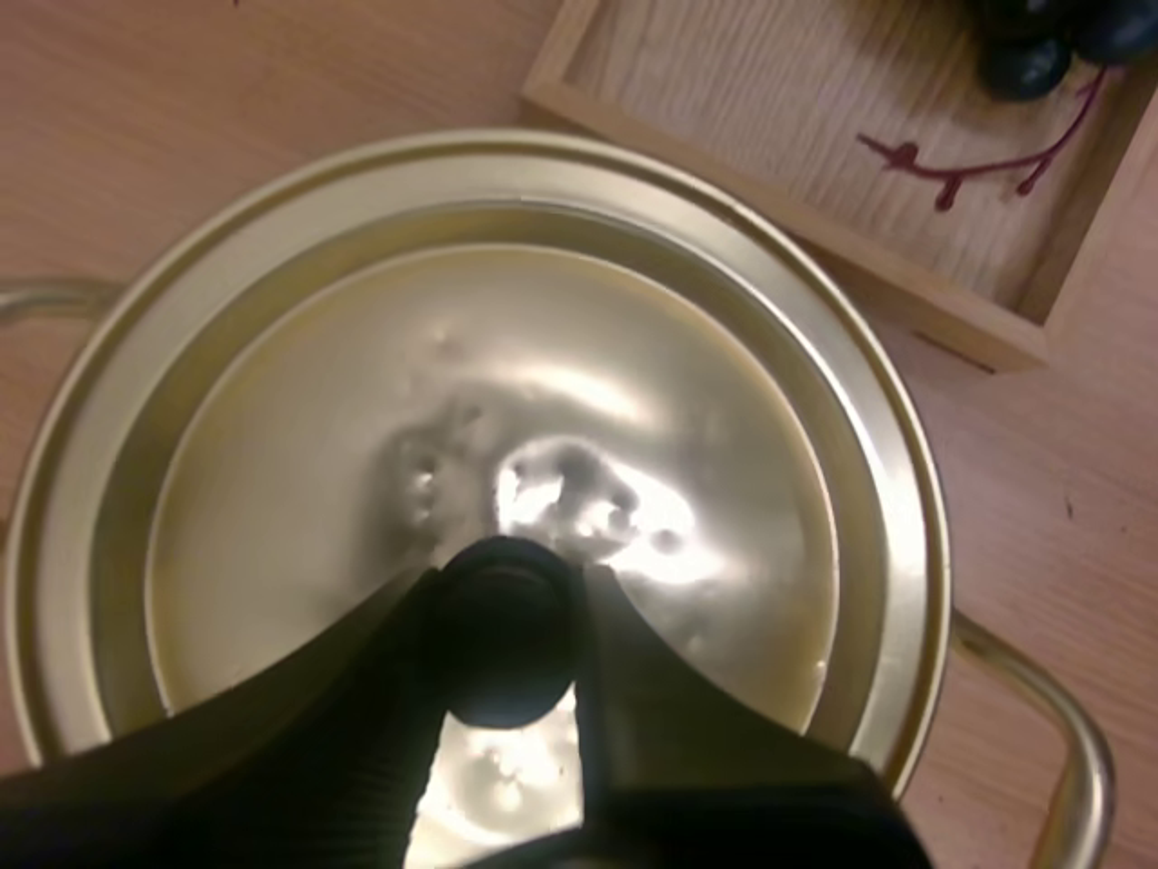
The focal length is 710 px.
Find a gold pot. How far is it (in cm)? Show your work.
Position in the image: (436, 343)
Edges: (44, 422), (942, 514)
Span in the image = √((942 - 44)² + (514 - 422)²) = 903 px
True span ≈ 16.6 cm
Depth = focal length · true span / span in the image = 710 · 16.6 / 903 = 13.1 cm
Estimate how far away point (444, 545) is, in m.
0.14
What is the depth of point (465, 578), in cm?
12.0
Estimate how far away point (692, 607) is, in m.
0.14
